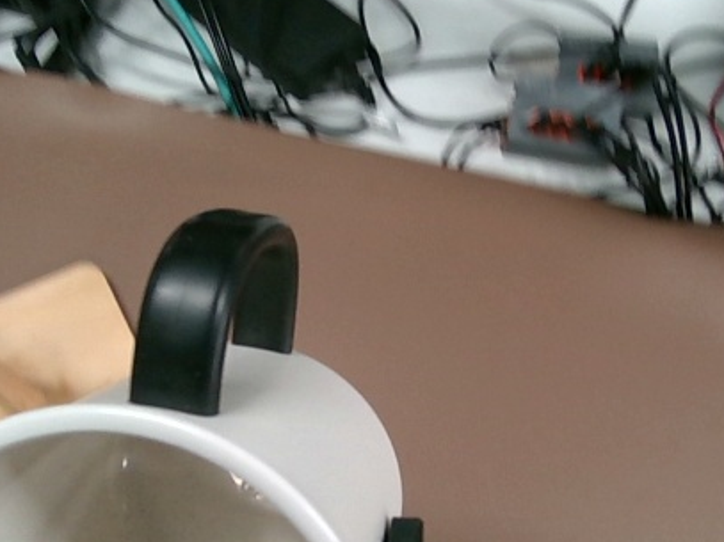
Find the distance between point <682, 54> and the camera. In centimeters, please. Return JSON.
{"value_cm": 66.4}

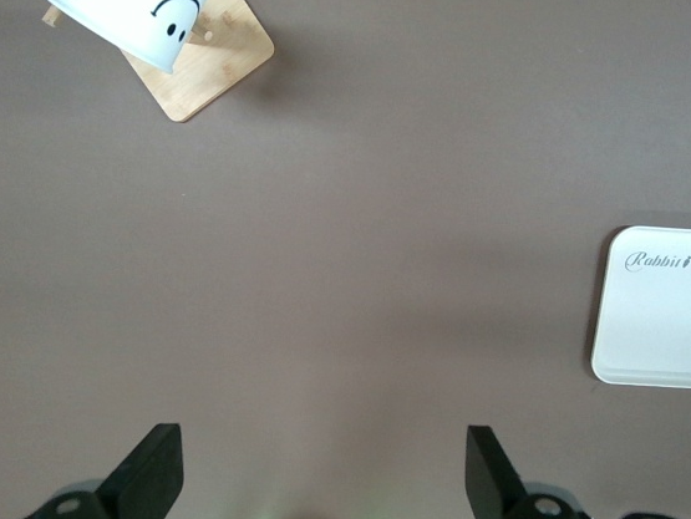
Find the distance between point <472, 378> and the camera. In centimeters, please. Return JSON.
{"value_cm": 67.1}

